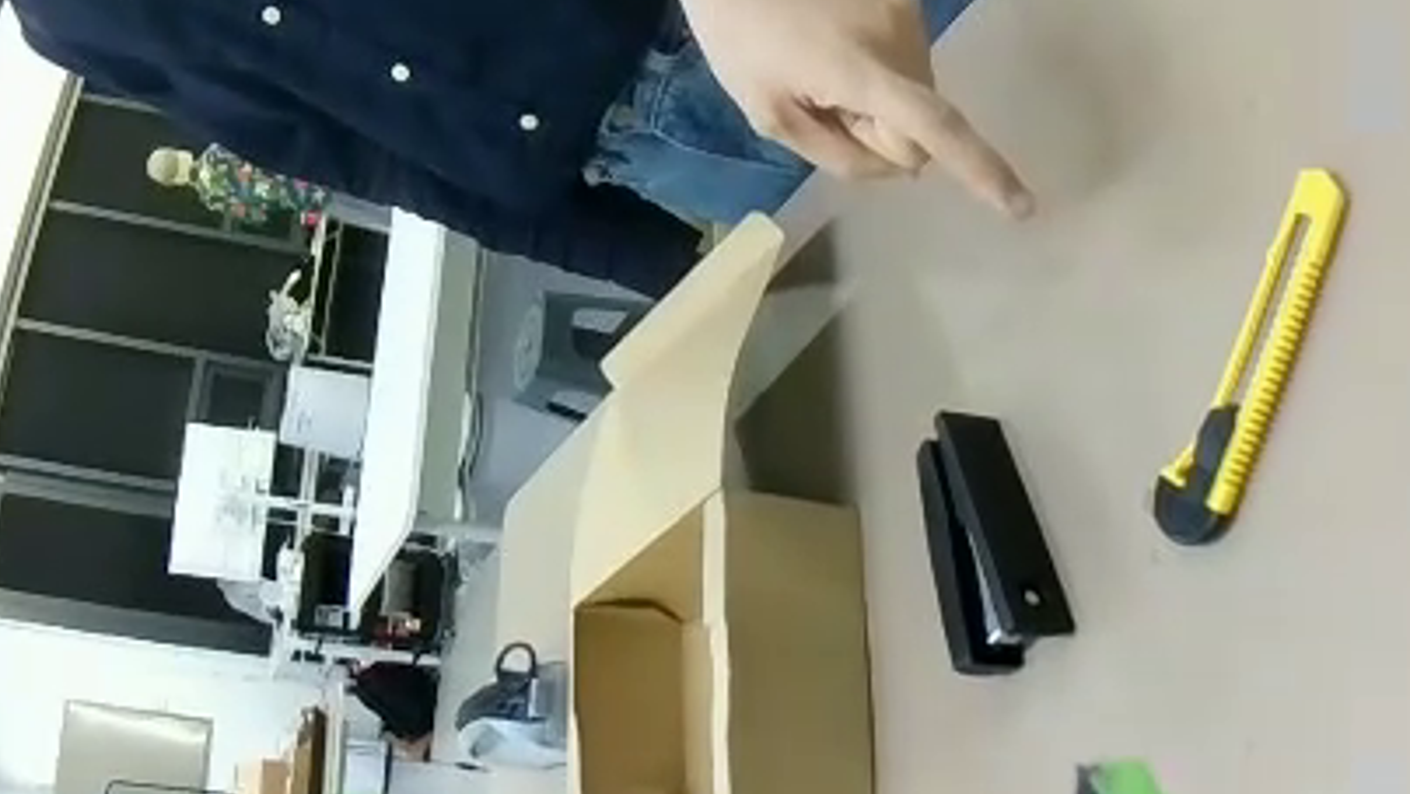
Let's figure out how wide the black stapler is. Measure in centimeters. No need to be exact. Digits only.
5
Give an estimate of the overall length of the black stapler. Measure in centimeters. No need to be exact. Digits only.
12
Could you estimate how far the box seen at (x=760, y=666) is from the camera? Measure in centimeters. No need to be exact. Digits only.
63
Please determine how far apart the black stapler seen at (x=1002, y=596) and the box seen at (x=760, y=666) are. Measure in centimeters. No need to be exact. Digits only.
16
